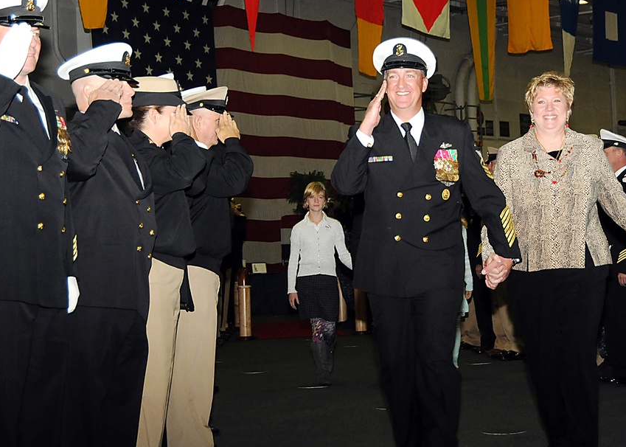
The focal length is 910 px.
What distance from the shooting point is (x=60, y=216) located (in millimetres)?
3078

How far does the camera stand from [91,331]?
340 centimetres

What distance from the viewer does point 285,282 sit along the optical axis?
14.7 metres

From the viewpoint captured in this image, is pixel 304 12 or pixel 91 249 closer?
pixel 91 249

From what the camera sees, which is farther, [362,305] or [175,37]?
[175,37]

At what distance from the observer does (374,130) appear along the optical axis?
427 cm

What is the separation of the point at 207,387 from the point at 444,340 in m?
1.24

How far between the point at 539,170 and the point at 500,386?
3259 millimetres

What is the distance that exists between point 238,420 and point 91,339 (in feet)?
9.19

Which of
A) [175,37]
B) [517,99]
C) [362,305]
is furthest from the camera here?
[517,99]

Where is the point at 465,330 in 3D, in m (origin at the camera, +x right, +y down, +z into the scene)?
(1.65, 1.16, 9.80)

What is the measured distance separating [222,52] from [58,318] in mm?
12444

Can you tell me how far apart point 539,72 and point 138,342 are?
66.6ft

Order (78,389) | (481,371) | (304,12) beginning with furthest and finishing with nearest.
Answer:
(304,12) > (481,371) > (78,389)

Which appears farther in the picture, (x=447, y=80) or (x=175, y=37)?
(x=447, y=80)

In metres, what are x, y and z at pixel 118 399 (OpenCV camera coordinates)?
(-0.75, 0.68, 3.54)

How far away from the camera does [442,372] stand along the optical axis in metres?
4.03

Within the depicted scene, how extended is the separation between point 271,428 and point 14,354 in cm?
303

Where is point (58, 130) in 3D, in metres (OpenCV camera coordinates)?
(-0.87, -0.32, 3.13)

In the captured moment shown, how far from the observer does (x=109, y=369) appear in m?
3.46

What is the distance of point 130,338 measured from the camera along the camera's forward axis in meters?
3.55

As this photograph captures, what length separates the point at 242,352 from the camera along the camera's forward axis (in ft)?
33.2

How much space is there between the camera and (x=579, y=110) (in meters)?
22.5
